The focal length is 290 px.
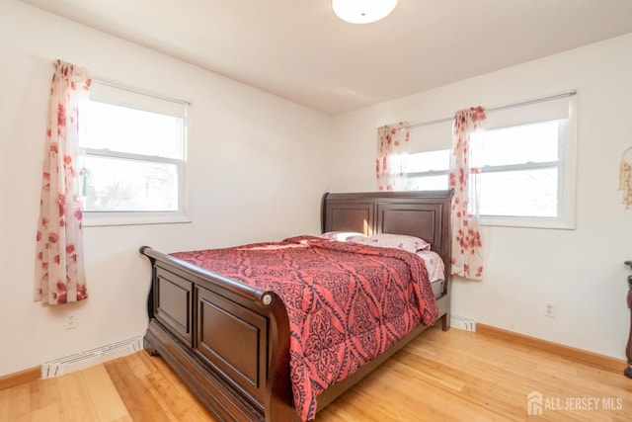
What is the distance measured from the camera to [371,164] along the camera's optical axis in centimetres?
372

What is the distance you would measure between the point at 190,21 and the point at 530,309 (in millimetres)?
3679

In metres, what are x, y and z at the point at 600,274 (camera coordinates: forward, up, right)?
(2.27, -0.50, 2.26)

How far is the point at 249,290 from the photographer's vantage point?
4.23ft

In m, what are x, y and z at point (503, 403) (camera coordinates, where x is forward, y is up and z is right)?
(1.77, -1.20, 1.16)

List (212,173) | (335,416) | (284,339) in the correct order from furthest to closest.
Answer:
(212,173), (335,416), (284,339)

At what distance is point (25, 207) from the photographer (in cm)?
194

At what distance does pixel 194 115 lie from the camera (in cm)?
275

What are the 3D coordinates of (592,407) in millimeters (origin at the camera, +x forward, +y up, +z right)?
(1752, -1208, 1696)

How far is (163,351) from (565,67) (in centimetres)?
396

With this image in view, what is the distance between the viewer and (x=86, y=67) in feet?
7.10

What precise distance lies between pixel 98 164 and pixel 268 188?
64.2 inches

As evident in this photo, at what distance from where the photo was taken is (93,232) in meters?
2.20

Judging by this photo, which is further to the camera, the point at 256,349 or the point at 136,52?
the point at 136,52

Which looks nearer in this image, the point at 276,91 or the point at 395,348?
the point at 395,348

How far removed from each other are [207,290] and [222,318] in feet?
0.67

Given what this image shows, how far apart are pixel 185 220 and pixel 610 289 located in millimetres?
3610

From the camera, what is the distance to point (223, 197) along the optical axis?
9.81ft

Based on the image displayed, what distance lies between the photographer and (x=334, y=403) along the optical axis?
177cm

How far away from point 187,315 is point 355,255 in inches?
55.8

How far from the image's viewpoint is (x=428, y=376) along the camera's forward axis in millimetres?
2061

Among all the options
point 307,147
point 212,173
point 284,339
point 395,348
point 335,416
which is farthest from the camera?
point 307,147

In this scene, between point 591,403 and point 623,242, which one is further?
point 623,242
